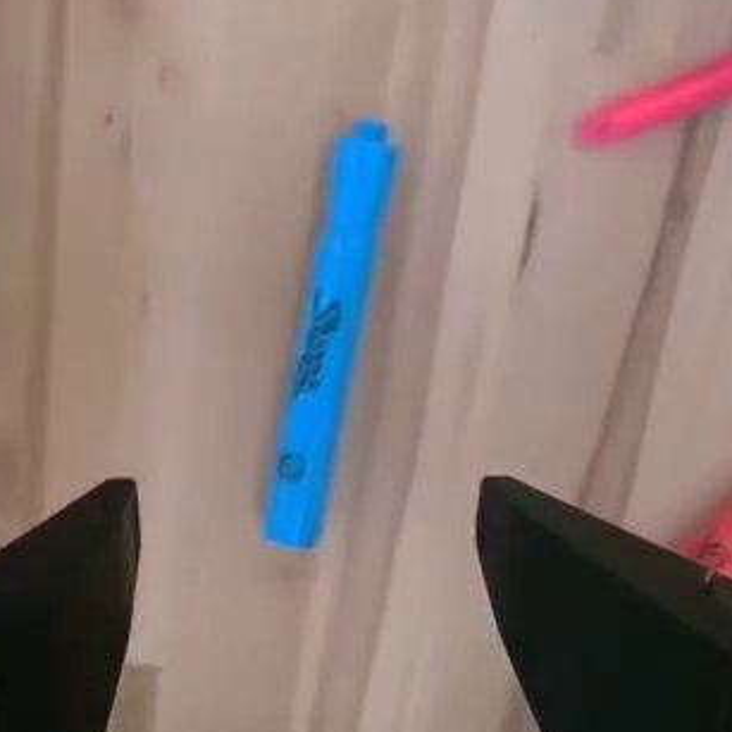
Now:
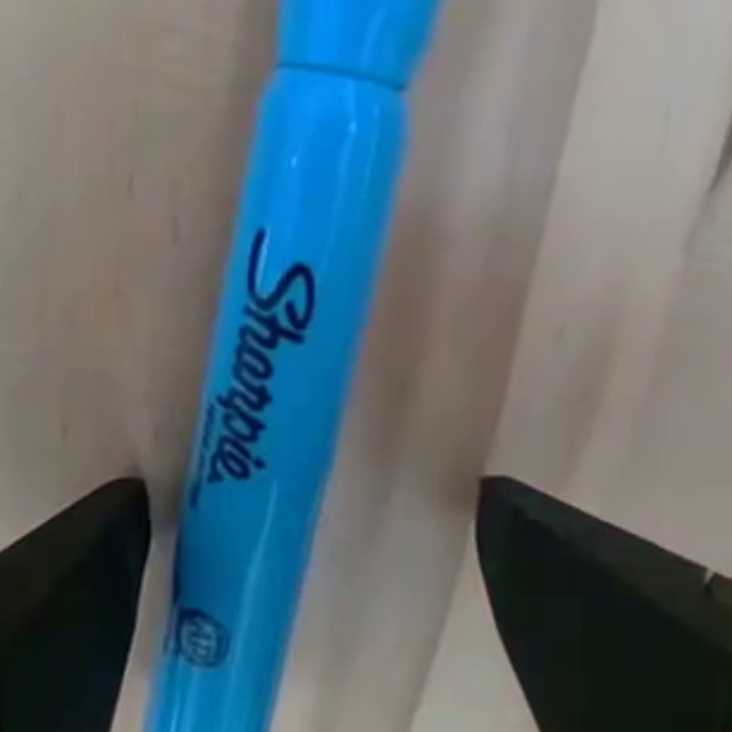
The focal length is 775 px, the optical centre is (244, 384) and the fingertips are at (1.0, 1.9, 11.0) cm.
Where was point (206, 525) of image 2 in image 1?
[294, 414]
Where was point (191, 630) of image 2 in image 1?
[286, 463]
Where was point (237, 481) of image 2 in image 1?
[308, 392]
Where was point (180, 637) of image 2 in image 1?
[280, 467]
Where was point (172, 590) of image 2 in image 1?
[277, 442]
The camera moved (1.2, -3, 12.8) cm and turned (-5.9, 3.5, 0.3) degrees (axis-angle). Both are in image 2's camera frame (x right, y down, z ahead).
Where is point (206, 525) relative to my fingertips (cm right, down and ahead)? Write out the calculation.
Match in image 1: (294, 414)
Lens distortion: small
With the camera's turn undone = (294, 414) rotated by (5.9, -3.5, -0.3) degrees = (247, 334)
Disparity in y = 334 - 525 = -191 px
Pixels from centre = 334 - 384 = -50 px
Depth = (focal length · move down - pixels from centre · move ahead) / disparity = (775 · (-3) - (-50) · 12.8) / (-191) = (-2325 - (-640)) / (-191) = -1685 / (-191) = 8.8 cm
Right of the camera = (x - centre x) · depth / focal length = (206 - 244) · 8.8 / 775 = -0.4 cm
Down from the camera = (y - centre y) · depth / focal length = (525 - 384) · 8.8 / 775 = 1.6 cm
From the fingertips = (right, down, depth) - fingertips = (-0.4, 1.6, 8.8) - (1.0, 1.9, 11.0) = (-1.4, -0.3, -2.2) cm
Would closing now pinch that exact spot? maybe
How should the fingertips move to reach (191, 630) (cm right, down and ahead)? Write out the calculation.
Match in image 1: (286, 463)
Lens distortion: small
With the camera's turn undone = (286, 463) rotated by (5.9, -3.5, -0.3) degrees = (239, 383)
Disparity in y = 383 - 630 = -247 px
Pixels from centre = 383 - 384 = -1 px
Depth = (focal length · move down - pixels from centre · move ahead) / disparity = (775 · (-3) - (-1) · 12.8) / (-247) = (-2325 - (-12.8)) / (-247) = -2312.2 / (-247) = 9.4 cm
Right of the camera = (x - centre x) · depth / focal length = (191 - 244) · 9.4 / 775 = -0.6 cm
Down from the camera = (y - centre y) · depth / focal length = (630 - 384) · 9.4 / 775 = 3.0 cm
From the fingertips = (right, down, depth) - fingertips = (-0.6, 3.0, 9.4) - (1.0, 1.9, 11.0) = (-1.6, 1.1, -1.6) cm
Would closing now pinch that exact spot? yes
